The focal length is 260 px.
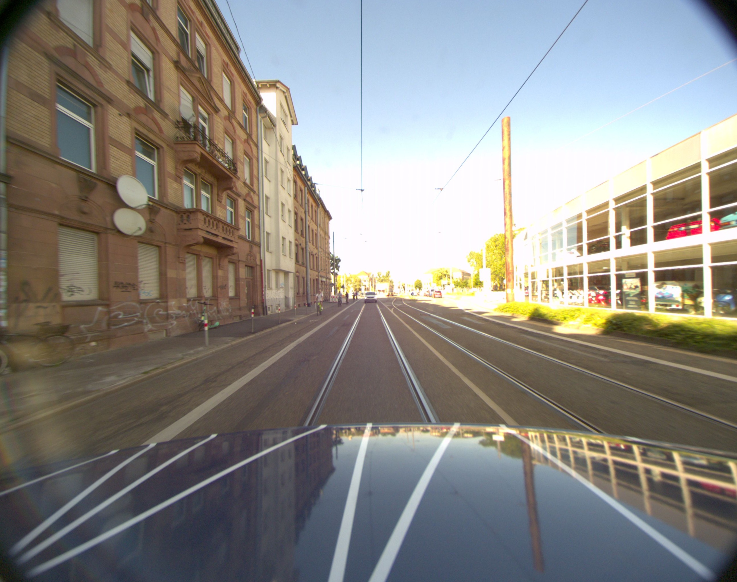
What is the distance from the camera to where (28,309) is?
18.6ft

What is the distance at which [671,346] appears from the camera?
248 inches

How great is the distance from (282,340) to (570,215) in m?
19.4

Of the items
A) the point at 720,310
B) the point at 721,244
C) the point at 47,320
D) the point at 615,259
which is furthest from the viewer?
the point at 615,259

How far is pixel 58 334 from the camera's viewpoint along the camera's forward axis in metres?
5.90

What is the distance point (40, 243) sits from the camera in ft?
19.4

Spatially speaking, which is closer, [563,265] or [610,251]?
[610,251]

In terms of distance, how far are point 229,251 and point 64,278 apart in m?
6.43

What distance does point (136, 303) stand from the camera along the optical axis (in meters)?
8.32

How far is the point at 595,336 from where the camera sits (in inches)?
313

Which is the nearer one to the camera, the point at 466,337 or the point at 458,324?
the point at 466,337

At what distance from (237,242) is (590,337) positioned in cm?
1644

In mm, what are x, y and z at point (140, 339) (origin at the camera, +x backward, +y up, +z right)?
(-8260, -1446, -7342)

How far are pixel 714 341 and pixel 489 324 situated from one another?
6.21 m

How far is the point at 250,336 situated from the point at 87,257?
204 inches

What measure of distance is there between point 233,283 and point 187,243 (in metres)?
4.87

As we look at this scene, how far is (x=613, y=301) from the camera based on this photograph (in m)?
13.6

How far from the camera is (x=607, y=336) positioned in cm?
809

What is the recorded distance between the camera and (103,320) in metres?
7.32

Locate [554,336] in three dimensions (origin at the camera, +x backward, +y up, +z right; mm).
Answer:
(-8188, -1349, 5832)

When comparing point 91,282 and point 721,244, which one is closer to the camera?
point 91,282

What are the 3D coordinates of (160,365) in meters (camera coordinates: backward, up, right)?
(-6.32, -1.74, -5.12)

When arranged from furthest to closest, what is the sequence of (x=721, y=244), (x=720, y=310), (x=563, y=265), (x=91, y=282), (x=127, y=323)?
(x=563, y=265)
(x=720, y=310)
(x=721, y=244)
(x=127, y=323)
(x=91, y=282)
